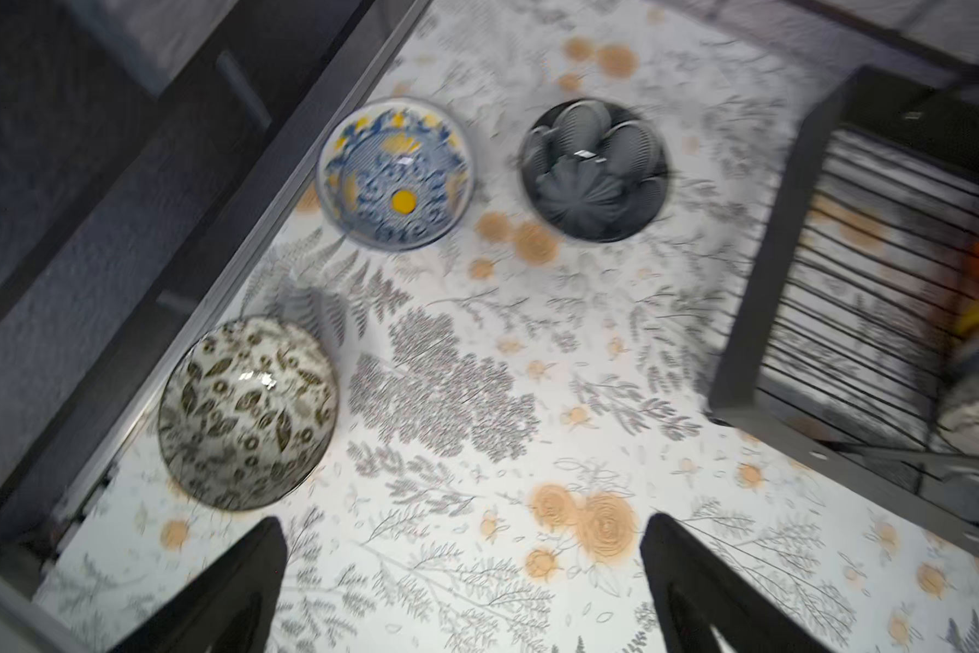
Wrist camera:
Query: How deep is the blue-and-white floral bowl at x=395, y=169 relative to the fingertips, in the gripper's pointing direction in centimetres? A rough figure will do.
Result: About 29 centimeters
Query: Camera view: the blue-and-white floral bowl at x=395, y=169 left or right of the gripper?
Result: Left
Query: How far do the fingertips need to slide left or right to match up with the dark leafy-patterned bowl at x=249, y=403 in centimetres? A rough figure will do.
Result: 16 centimeters left
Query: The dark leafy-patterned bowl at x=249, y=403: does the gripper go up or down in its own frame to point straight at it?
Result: Down
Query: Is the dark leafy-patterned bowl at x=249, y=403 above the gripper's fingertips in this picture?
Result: Yes
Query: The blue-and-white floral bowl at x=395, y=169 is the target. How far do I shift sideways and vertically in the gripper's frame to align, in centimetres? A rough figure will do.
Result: 6 centimeters left, then 5 centimeters up
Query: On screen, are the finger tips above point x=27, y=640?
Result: Yes
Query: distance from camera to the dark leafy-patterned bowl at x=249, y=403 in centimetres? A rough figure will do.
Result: About 29 centimeters
